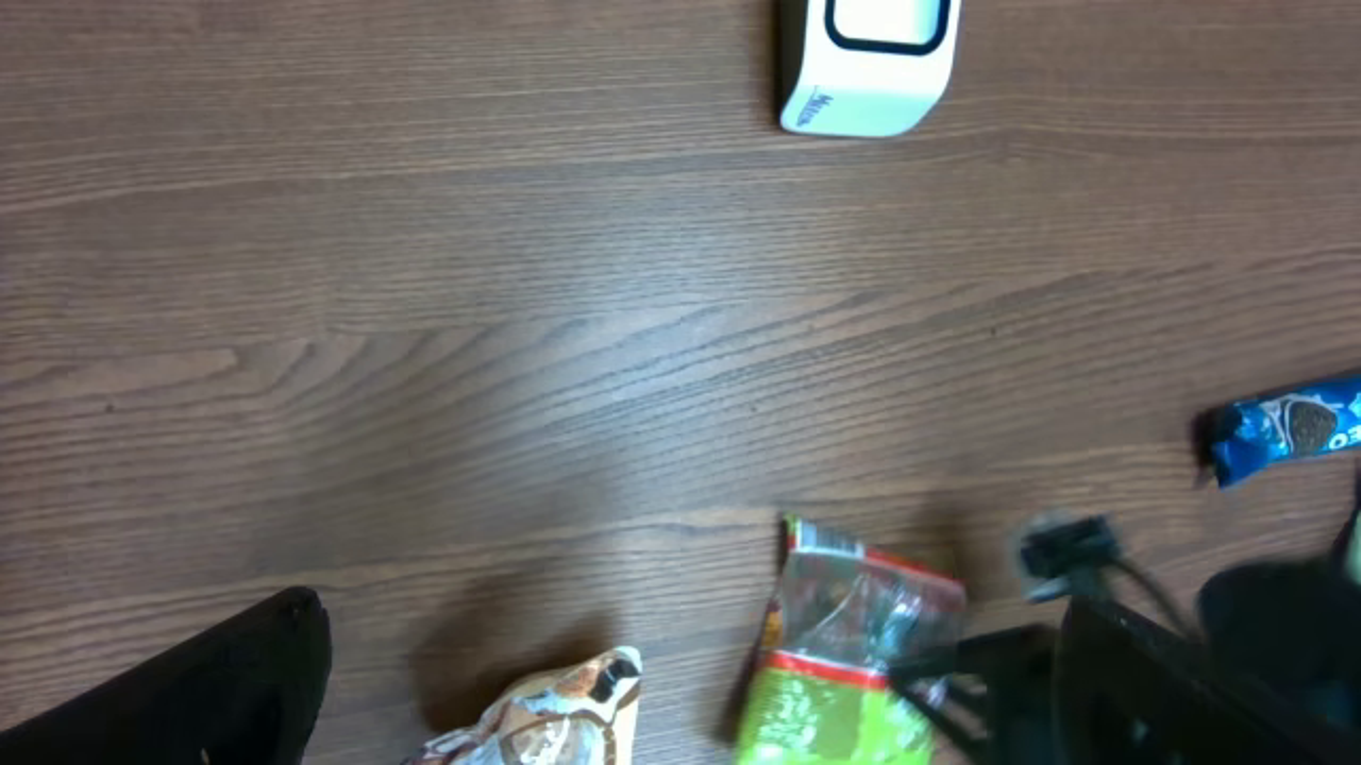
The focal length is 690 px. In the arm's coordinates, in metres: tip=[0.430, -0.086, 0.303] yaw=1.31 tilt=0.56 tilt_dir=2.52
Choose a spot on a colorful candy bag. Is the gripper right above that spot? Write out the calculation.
Colorful candy bag: at (866, 608)
Going straight down, the gripper lands at: (568, 476)
Error right in the picture ≈ 0.178 m
Error up in the picture ≈ -0.080 m
Picture right, in the arm's axes = (cos(yaw), sin(yaw)) = (cos(1.31), sin(1.31)) = (0.258, 0.966)
Picture up, in the arm's axes = (-sin(yaw), cos(yaw)) = (-0.966, 0.258)
Move = error right × picture right + error up × picture up = 0.178 × (0.258, 0.966) + (-0.080) × (-0.966, 0.258) = (0.123, 0.151) m
Goal = tip + move = (0.430, -0.086) + (0.123, 0.151) = (0.553, 0.065) m
Distance to move = √(0.123² + 0.151²) = 0.195 m
Lined up (within 0.02 m)? 0.195 ≥ 0.02, so no
